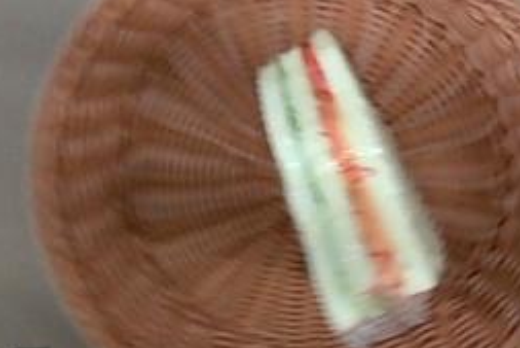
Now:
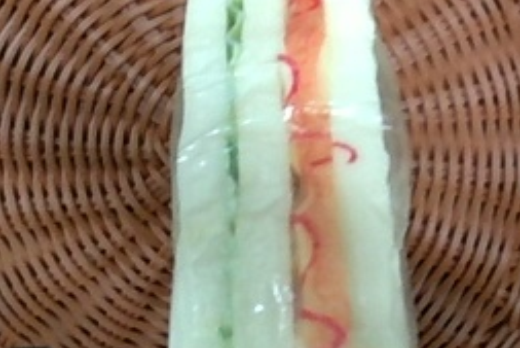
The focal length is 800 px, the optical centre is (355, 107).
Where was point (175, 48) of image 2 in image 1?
[265, 132]
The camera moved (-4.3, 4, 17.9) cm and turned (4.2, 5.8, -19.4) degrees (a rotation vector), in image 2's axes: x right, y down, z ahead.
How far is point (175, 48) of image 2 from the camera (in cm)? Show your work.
In image 1: (265, 132)
Lens distortion: small
Corrected for the turn = (265, 132) rotated by (-4.2, -5.8, 19.4) degrees = (170, 145)
Shift in y = 145 - 48 = 97 px
Pixels from centre = 145 - 107 = 38 px
Depth = (focal length · move down - pixels from centre · move ahead) / shift = (800 · 4 - 38 · 17.9) / 97 = (3200 - 680.2) / 97 = 2519.8 / 97 = 26.0 cm
